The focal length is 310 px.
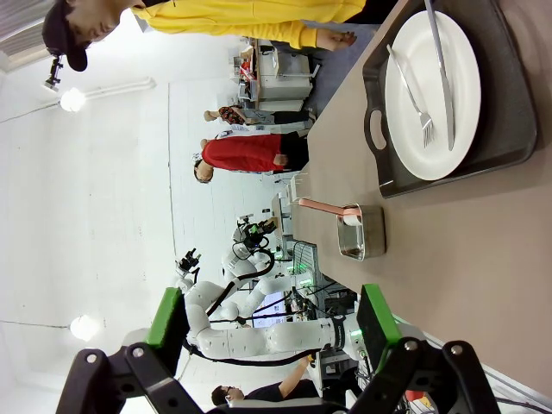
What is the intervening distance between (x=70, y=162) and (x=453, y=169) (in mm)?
5956

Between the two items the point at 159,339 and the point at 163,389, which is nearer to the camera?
the point at 163,389

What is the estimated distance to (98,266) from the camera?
15.335 feet

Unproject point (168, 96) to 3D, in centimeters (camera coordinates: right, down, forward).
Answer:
(-200.9, -212.4, 523.1)

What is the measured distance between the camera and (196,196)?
5201 millimetres

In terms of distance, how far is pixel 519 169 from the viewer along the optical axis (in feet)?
0.896

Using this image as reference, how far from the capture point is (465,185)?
378 mm

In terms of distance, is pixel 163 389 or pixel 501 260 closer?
pixel 163 389

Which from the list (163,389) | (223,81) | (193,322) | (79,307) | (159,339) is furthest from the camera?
(223,81)

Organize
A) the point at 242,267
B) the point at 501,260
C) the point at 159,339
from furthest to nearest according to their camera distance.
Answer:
the point at 242,267, the point at 501,260, the point at 159,339

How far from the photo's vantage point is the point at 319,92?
15.052 feet

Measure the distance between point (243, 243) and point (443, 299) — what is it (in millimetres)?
1021

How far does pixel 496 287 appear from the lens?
31.9 centimetres

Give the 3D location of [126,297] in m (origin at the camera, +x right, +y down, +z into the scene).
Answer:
(-2.575, 1.461, 4.741)

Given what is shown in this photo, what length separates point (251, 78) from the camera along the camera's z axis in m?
4.643

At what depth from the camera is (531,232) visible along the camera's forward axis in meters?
0.260

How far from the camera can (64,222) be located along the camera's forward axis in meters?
4.586

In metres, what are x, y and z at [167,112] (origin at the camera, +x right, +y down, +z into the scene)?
(-1.993, -1.795, 5.217)

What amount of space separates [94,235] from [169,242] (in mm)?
1363

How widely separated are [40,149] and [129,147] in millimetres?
1902

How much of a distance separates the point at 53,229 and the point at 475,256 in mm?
5939

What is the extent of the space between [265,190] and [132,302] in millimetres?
3035

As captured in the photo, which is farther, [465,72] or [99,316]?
[99,316]
